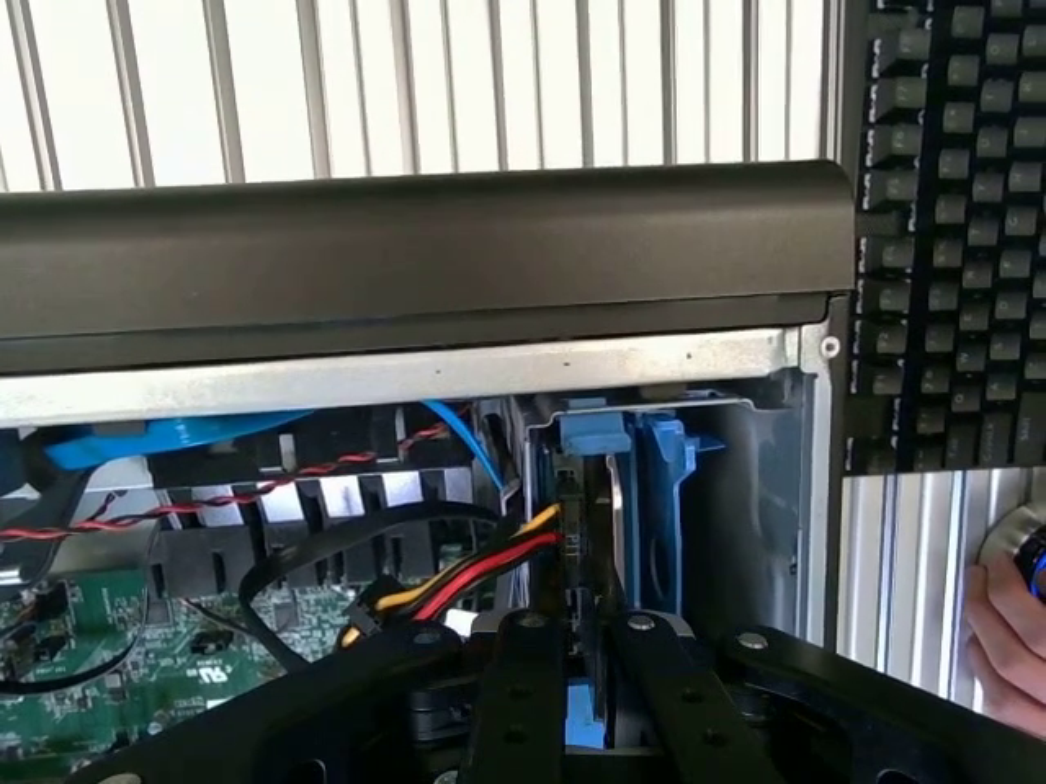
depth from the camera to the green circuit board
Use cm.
Approximately 30.6 centimetres
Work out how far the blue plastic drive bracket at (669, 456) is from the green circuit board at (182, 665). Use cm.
Approximately 26.4 centimetres
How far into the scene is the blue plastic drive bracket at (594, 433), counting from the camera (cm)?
Approximately 15.6 centimetres
